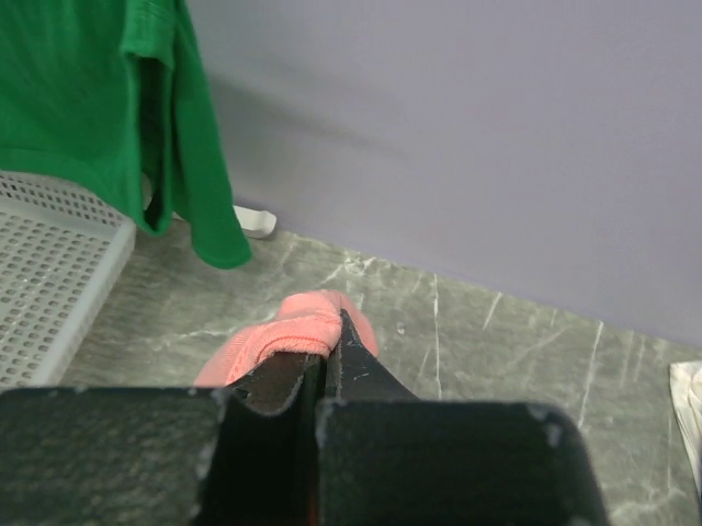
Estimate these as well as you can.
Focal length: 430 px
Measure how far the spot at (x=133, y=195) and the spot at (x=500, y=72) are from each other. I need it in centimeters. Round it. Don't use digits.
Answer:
Thirty-one centimetres.
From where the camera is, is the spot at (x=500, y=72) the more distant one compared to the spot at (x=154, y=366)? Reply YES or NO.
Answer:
NO.
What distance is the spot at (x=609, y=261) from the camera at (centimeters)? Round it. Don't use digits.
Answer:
Forty-eight centimetres.
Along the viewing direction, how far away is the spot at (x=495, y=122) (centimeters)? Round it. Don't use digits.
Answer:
Thirty-six centimetres.
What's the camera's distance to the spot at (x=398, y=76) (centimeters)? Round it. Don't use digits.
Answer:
Thirty-five centimetres.
